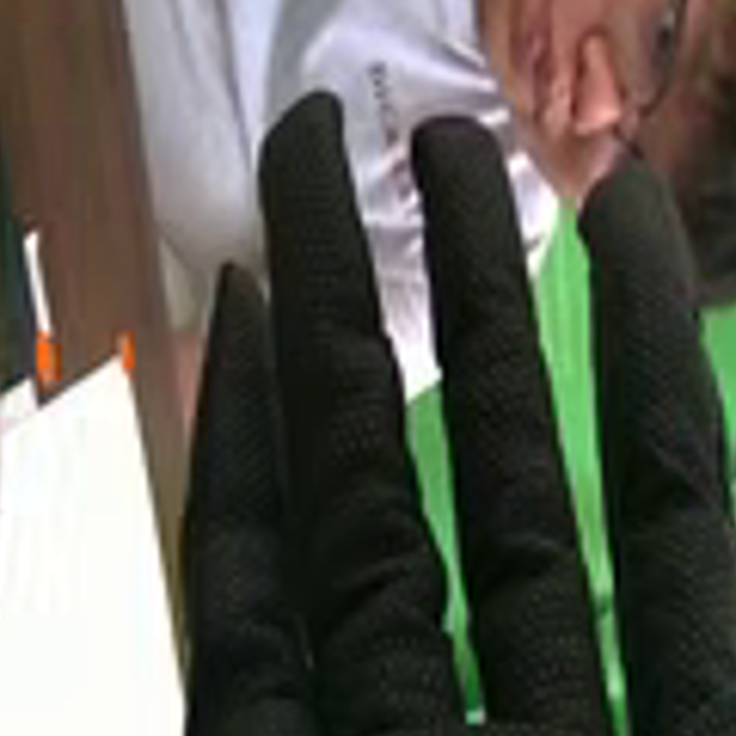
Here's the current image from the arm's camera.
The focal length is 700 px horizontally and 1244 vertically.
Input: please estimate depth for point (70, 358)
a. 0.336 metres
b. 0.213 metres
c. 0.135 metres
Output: a
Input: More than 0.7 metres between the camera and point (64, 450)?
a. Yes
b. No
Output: b
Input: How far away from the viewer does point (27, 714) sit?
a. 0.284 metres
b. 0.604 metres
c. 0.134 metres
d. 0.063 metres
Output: a
